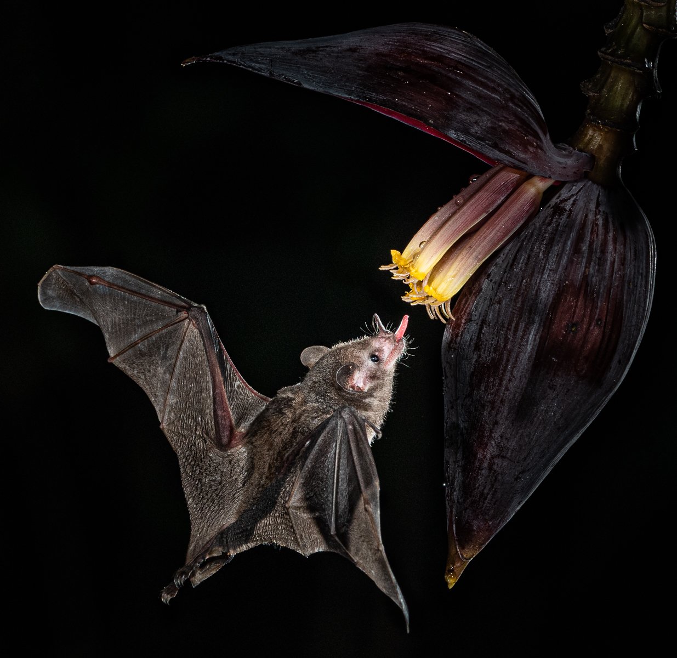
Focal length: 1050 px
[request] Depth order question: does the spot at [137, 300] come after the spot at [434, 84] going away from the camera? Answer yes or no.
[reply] yes
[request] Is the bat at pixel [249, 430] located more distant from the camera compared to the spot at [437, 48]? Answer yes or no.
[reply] yes
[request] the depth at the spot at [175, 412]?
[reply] about 29.8 cm
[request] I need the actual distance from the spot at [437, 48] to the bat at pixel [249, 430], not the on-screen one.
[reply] about 11.9 cm
